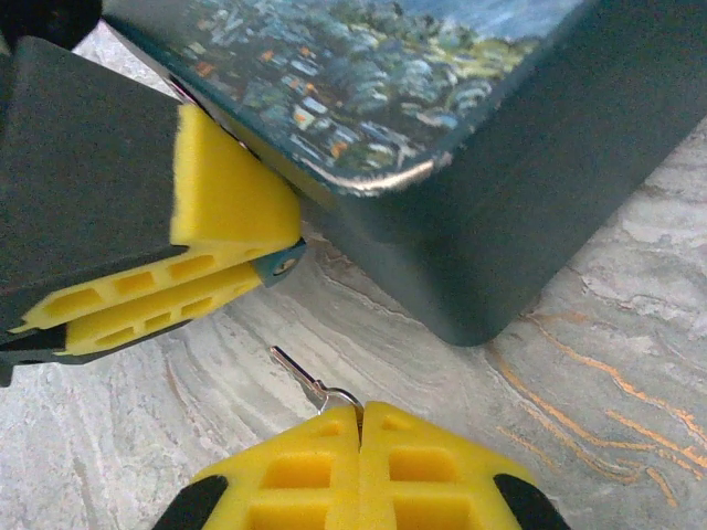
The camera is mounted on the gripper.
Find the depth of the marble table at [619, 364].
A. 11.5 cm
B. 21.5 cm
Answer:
A. 11.5 cm
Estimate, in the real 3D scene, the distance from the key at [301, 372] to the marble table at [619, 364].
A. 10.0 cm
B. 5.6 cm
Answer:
A. 10.0 cm
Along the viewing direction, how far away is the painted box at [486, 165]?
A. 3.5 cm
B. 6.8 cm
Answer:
B. 6.8 cm
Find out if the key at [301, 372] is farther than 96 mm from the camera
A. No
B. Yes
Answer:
B. Yes
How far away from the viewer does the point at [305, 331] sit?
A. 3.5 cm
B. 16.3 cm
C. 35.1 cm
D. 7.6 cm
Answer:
B. 16.3 cm
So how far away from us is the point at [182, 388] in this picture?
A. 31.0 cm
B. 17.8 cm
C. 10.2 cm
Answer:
B. 17.8 cm
